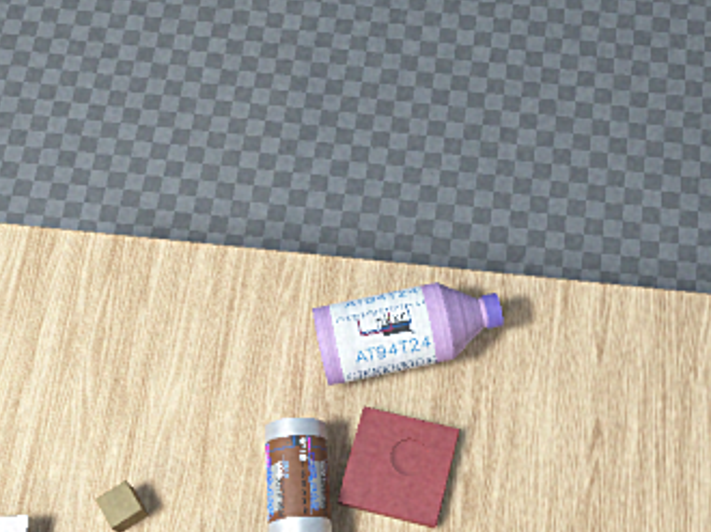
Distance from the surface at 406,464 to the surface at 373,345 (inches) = 4
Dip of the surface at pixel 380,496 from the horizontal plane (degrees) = 0
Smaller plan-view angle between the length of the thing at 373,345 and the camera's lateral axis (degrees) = 11
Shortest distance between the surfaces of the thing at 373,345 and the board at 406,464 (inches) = 1
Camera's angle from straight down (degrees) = 22
